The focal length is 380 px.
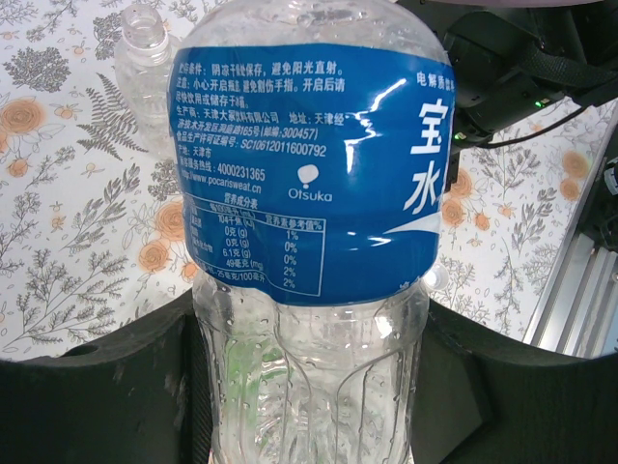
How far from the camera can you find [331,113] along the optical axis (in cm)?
6.2

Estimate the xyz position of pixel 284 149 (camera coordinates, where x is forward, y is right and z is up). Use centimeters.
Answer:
(6.4, -0.4, 1.4)

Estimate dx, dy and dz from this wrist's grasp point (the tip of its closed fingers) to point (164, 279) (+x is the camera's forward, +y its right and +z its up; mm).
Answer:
(217, -138, -27)

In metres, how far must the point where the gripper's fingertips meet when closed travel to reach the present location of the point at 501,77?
0.182

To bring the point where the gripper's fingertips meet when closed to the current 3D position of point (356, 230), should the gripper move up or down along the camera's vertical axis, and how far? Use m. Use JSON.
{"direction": "up", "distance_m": 0.019}

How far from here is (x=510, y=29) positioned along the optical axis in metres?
0.198

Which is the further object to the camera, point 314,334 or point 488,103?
point 488,103

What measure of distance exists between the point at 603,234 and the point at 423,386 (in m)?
0.500

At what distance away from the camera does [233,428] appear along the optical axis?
0.105 metres

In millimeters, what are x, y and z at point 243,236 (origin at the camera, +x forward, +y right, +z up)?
(73, -12, -1)

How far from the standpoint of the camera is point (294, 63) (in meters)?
0.061

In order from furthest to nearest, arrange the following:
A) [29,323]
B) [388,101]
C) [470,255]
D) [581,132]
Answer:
[581,132], [470,255], [29,323], [388,101]

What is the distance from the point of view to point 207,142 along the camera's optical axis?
2.80 inches

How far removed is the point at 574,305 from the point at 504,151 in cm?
20.4

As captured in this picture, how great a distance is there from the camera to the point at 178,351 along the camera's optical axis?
9.0cm

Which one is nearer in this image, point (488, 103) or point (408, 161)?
point (408, 161)

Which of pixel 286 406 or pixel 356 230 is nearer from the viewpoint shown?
pixel 356 230

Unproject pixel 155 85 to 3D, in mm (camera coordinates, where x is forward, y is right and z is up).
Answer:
(296, -118, 116)

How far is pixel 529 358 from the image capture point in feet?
0.214

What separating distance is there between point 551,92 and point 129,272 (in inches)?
14.59

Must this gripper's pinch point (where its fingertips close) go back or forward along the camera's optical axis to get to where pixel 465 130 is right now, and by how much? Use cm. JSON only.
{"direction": "forward", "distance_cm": 13.5}

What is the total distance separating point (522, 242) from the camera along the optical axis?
449mm

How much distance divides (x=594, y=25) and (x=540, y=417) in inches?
9.61

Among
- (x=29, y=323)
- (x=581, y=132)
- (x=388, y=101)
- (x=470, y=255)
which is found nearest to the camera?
(x=388, y=101)

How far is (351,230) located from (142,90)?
0.956ft

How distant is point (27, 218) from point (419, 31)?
40.9 cm

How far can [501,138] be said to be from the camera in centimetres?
48.6
